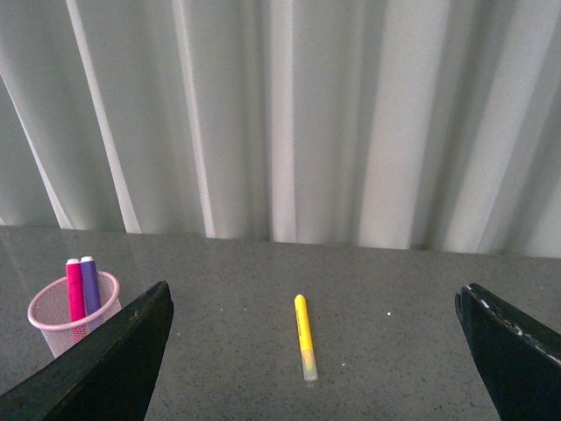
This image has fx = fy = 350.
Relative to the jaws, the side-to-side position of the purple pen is 23.1 cm left.
